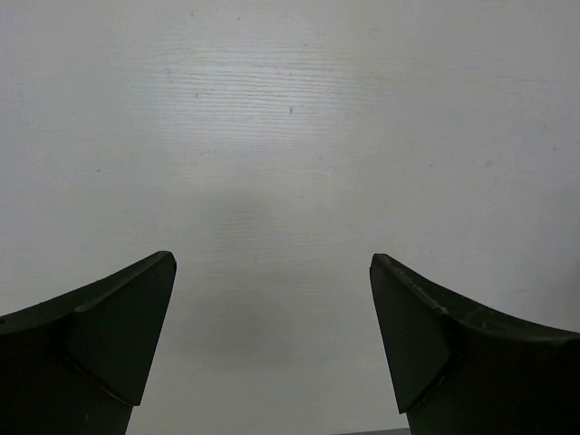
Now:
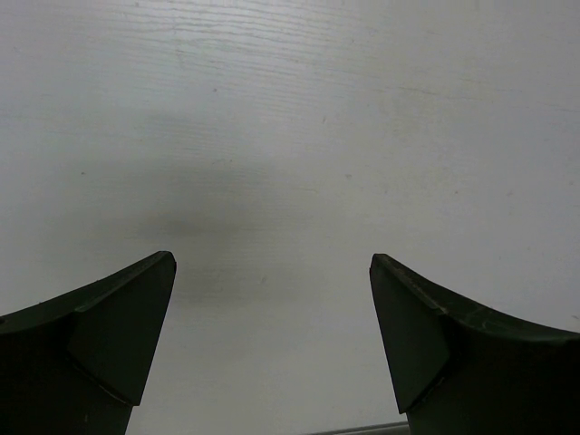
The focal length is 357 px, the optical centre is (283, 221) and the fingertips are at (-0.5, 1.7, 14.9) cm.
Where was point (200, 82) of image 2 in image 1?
[185, 90]
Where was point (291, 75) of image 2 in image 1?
[257, 77]
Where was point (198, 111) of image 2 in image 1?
[185, 113]
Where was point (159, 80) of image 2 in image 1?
[153, 92]
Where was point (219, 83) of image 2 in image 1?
[199, 90]
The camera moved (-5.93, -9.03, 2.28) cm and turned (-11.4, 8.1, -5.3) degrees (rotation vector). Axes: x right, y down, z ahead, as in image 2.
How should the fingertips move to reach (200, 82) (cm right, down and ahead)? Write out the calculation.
Match in image 1: (185, 90)
Lens distortion: small
With the camera's turn undone = (185, 90) rotated by (11.4, -8.1, 5.3) degrees = (132, -21)
Disparity in y = -21 - 82 = -103 px
Pixels from centre = -21 - 221 = -242 px
Depth = (focal length × move down - pixels from centre × move ahead) / disparity = (357 × (-9.03) - (-242) × 2.28) / (-103) = (-3223.71 - (-551.76)) / (-103) = -2671.95 / (-103) = 25.9 cm
Right of the camera = (x - centre x) × depth / focal length = (200 - 283) × 25.9 / 357 = -6.0 cm
Down from the camera = (y - centre y) × depth / focal length = (82 - 221) × 25.9 / 357 = -10.1 cm
Offset = (right, down, depth) - fingertips = (-6.0, -10.1, 25.9) - (-0.5, 1.7, 14.9) = (-5.5, -11.8, 11.0) cm
Between the fingers? no
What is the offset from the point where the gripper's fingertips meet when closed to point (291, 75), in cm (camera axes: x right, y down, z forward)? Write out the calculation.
Match in image 1: (257, 77)
Lens distortion: small
With the camera's turn undone = (257, 77) rotated by (11.4, -8.1, 5.3) degrees = (218, -23)
Disparity in y = -23 - 75 = -98 px
Pixels from centre = -23 - 221 = -244 px
Depth = (focal length × move down - pixels from centre × move ahead) / disparity = (357 × (-9.03) - (-244) × 2.28) / (-98) = (-3223.71 - (-556.32)) / (-98) = -2667.39 / (-98) = 27.2 cm
Right of the camera = (x - centre x) × depth / focal length = (291 - 283) × 27.2 / 357 = 0.6 cm
Down from the camera = (y - centre y) × depth / focal length = (75 - 221) × 27.2 / 357 = -11.1 cm
Offset = (right, down, depth) - fingertips = (0.6, -11.1, 27.2) - (-0.5, 1.7, 14.9) = (1.1, -12.8, 12.3) cm
Between the fingers? no
